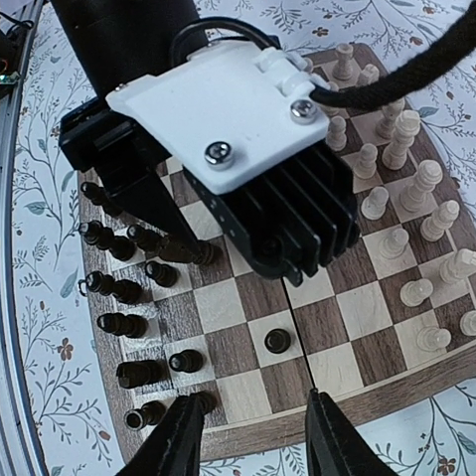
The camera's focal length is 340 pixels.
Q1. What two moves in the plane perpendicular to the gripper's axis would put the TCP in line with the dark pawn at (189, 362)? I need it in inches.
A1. Left: 1.4 in and down: 2.4 in.

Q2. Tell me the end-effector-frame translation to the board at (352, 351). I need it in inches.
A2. Right: 2.5 in, down: 2.3 in and forward: 3.2 in.

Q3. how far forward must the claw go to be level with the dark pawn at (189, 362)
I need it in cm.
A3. 7.7 cm.

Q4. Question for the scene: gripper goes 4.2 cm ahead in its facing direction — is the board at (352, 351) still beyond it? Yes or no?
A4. Yes.

